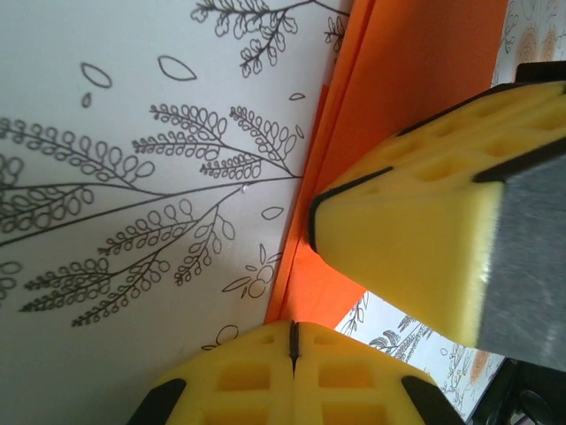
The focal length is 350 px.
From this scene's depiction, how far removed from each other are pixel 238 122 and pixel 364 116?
0.139 feet

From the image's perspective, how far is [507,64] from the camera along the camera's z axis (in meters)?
0.165

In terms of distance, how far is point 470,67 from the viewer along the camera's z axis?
135 mm

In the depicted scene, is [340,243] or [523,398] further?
[523,398]

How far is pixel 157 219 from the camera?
0.063 metres

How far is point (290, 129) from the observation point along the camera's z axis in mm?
80

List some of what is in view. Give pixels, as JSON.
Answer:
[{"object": "long orange band", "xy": [416, 72]}]

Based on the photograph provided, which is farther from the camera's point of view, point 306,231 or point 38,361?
point 306,231

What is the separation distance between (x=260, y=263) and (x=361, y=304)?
2.06 inches

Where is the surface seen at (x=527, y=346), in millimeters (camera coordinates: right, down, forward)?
(48, 27, 68)

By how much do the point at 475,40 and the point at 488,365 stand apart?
10.27 inches

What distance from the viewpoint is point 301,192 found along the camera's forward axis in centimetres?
8.6

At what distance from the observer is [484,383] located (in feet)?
0.944

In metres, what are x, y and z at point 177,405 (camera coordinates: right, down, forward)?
(-0.018, 0.032, 0.056)

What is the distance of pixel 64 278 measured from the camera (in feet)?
0.179

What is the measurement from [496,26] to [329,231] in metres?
0.131

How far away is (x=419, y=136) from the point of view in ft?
0.302

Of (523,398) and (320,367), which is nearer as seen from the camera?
(320,367)
